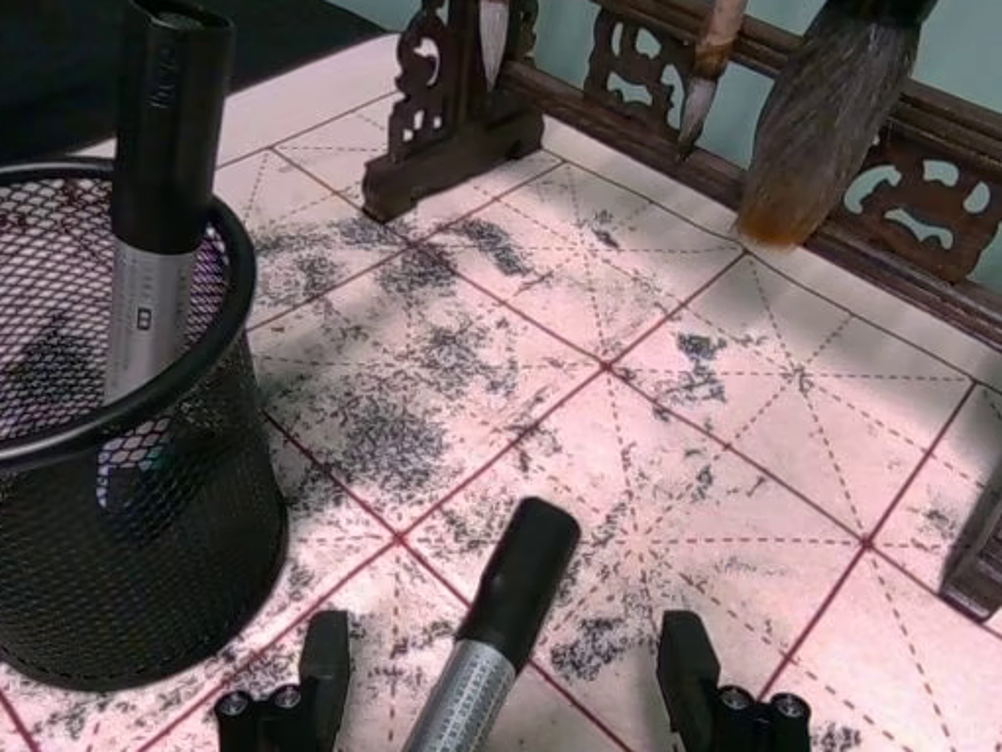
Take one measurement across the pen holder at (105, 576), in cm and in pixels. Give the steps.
Actual size ≈ 12.1 cm
Edges: (26, 165), (88, 687)
Size in the image = √((88 - 26)² + (687 - 165)²) = 526 px
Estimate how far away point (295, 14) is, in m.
0.453
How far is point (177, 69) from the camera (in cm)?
13.0
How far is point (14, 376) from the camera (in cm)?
24.0
